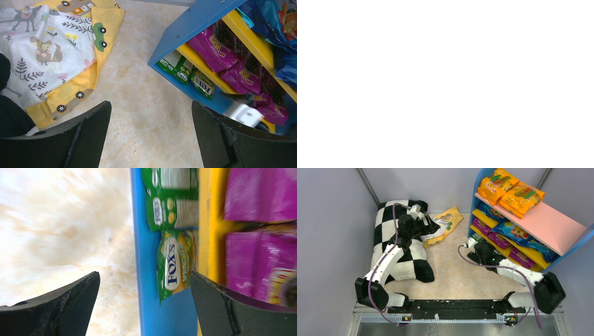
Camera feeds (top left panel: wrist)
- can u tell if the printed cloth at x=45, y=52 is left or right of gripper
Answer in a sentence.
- To bring the tool in line with the printed cloth at x=45, y=52, nudge it left.
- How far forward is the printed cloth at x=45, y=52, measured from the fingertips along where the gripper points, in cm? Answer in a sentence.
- Measured along the approach axis, the fingertips are short of the printed cloth at x=45, y=52 by 17.2 cm.
